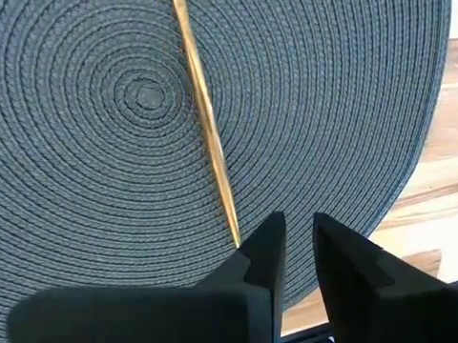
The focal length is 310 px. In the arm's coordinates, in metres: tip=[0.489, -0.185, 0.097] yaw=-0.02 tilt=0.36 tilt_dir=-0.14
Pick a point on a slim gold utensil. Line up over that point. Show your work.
Slim gold utensil: pixel (212, 139)
Where the gripper would land: (242, 156)
Gap right in the picture ≈ -0.017 m
Gap up in the picture ≈ 0.012 m
Picture right, in the arm's axes = (cos(yaw), sin(yaw)) = (cos(-0.02), sin(-0.02)) = (1.000, -0.020)
Picture up, in the arm's axes = (-sin(yaw), cos(yaw)) = (0.020, 1.000)
Move = gap right * picture right + gap up * picture up = -0.017 * (1.000, -0.020) + 0.012 * (0.020, 1.000) = (-0.017, 0.012) m
Target = tip + move = (0.489, -0.185) + (-0.017, 0.012) = (0.472, -0.173) m
Distance to move = sqrt((-0.017)^2 + 0.012^2) = 0.021 m
Lined up to begin with (within 0.02 m)? 0.021 >= 0.02, so no
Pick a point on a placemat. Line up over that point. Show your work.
Placemat: pixel (111, 124)
Where the gripper would land: (242, 156)
Gap right in the picture ≈ -0.066 m
Gap up in the picture ≈ 0.024 m
Picture right, in the arm's axes = (cos(yaw), sin(yaw)) = (cos(-0.02), sin(-0.02)) = (1.000, -0.020)
Picture up, in the arm's axes = (-sin(yaw), cos(yaw)) = (0.020, 1.000)
Move = gap right * picture right + gap up * picture up = -0.066 * (1.000, -0.020) + 0.024 * (0.020, 1.000) = (-0.066, 0.025) m
Target = tip + move = (0.489, -0.185) + (-0.066, 0.025) = (0.423, -0.160) m
Distance to move = sqrt((-0.066)^2 + 0.025^2) = 0.071 m
Lined up to begin with (within 0.02 m)? 0.071 >= 0.02, so no
